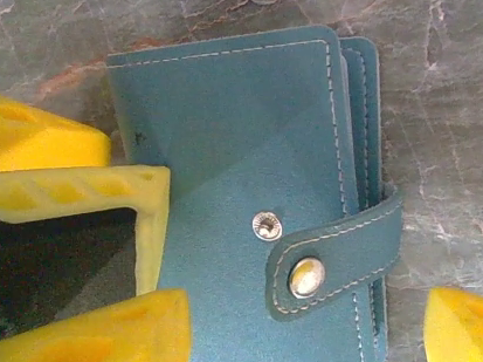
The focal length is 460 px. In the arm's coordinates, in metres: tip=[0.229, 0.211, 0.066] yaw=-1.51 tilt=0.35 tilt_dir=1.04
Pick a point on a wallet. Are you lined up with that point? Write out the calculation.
Wallet: pixel (262, 122)
Where the gripper would land: (325, 270)
Gap right in the image ≈ -0.020 m
Gap up in the image ≈ 0.030 m
Image right, in the arm's axes = (cos(yaw), sin(yaw)) = (cos(-1.51), sin(-1.51)) = (0.061, -0.998)
Image up, in the arm's axes = (-sin(yaw), cos(yaw)) = (0.998, 0.061)
Move = gap right × image right + gap up × image up = -0.020 × (0.061, -0.998) + 0.030 × (0.998, 0.061) = (0.029, 0.022) m
New position = tip + move = (0.229, 0.211) + (0.029, 0.022) = (0.258, 0.233) m
Length of the move = √(0.029² + 0.022²) = 0.036 m
Lined up (within 0.02 m)? 0.036 ≥ 0.02, so no
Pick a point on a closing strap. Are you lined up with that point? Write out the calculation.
Closing strap: pixel (356, 248)
Where the gripper would land: (325, 270)
Gap right in the image ≈ 0.006 m
Gap up in the image ≈ 0.001 m
Image right, in the arm's axes = (cos(yaw), sin(yaw)) = (cos(-1.51), sin(-1.51)) = (0.061, -0.998)
Image up, in the arm's axes = (-sin(yaw), cos(yaw)) = (0.998, 0.061)
Move = gap right × image right + gap up × image up = 0.006 × (0.061, -0.998) + 0.001 × (0.998, 0.061) = (0.001, -0.006) m
New position = tip + move = (0.229, 0.211) + (0.001, -0.006) = (0.230, 0.205) m
Length of the move = √(0.001² + (-0.006)²) = 0.006 m
Lined up (within 0.02 m)? 0.006 < 0.02, so yes
